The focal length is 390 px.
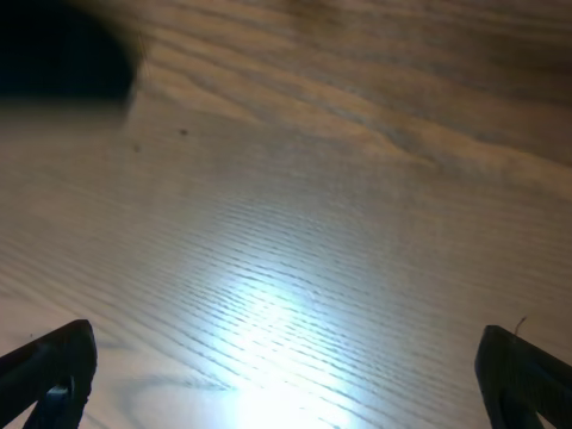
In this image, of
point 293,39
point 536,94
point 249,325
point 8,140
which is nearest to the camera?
point 536,94

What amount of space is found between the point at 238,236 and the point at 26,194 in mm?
181

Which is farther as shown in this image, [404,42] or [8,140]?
[8,140]

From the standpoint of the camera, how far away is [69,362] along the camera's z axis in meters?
0.09

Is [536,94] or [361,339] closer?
[536,94]

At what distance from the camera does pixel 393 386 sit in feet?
0.77

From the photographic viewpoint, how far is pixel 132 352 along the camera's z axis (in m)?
0.29

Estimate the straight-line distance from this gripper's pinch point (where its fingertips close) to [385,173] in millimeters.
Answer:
156

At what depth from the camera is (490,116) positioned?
0.21m

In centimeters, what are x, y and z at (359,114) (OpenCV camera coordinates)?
(4.3, -5.9, 22.8)

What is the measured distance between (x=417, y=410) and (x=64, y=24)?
356mm

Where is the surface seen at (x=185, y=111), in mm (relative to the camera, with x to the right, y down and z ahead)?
(-67, -69, 258)

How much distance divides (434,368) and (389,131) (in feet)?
0.47

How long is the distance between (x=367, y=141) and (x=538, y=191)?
95mm

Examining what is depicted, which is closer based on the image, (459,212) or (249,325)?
(459,212)

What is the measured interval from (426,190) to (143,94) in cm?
19.7

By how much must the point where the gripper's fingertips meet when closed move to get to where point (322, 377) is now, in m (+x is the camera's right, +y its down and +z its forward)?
(0.023, 0.070, 0.152)

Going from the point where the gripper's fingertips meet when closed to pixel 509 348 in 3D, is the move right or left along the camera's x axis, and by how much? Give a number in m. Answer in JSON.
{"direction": "right", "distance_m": 0.048}

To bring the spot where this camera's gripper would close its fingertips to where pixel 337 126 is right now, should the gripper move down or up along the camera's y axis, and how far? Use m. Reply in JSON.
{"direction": "up", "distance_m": 0.087}

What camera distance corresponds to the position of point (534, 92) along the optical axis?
20.2 centimetres

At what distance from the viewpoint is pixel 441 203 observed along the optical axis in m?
0.22

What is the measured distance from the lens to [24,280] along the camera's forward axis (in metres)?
0.31

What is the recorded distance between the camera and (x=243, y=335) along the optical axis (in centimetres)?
26.0

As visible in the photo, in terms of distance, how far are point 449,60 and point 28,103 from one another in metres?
0.30

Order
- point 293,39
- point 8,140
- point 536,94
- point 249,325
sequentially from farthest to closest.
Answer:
point 8,140 → point 249,325 → point 293,39 → point 536,94

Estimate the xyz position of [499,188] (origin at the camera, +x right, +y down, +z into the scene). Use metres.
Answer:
(0.117, -0.014, 0.211)

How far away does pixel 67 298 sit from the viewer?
0.30m
